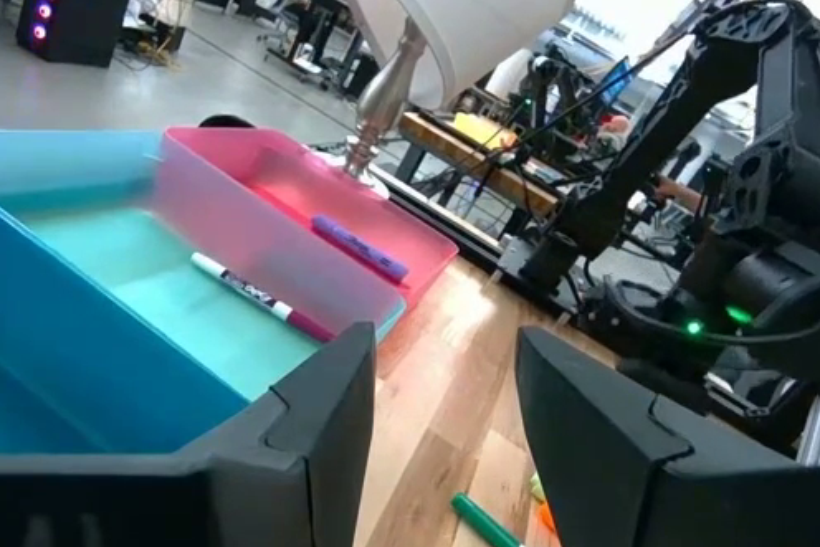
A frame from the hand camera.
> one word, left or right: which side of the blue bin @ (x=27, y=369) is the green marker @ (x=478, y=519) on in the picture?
right
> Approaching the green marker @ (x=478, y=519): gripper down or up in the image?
down
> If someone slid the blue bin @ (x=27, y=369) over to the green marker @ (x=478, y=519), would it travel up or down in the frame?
down
